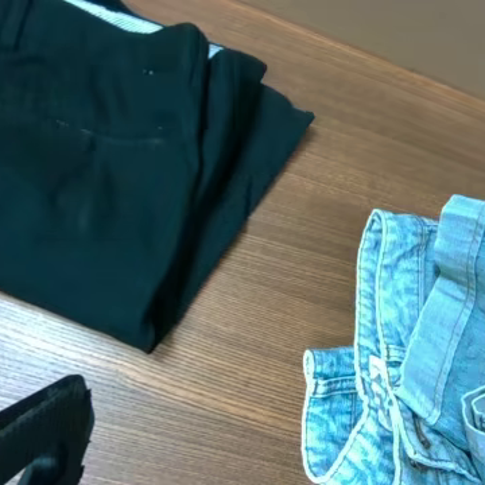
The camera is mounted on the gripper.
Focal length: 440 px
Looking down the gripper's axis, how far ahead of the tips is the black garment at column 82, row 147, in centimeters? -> 24.6 centimetres.
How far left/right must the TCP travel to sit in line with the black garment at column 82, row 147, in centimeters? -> 16.4 centimetres to the left.
